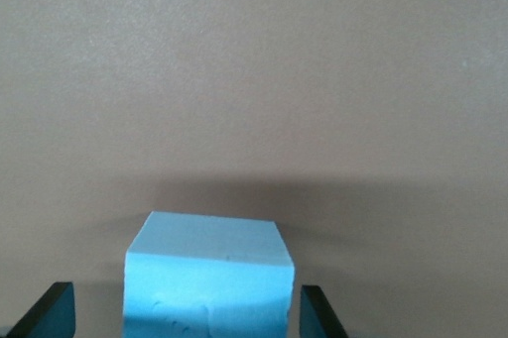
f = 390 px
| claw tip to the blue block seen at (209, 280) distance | 4.1cm |
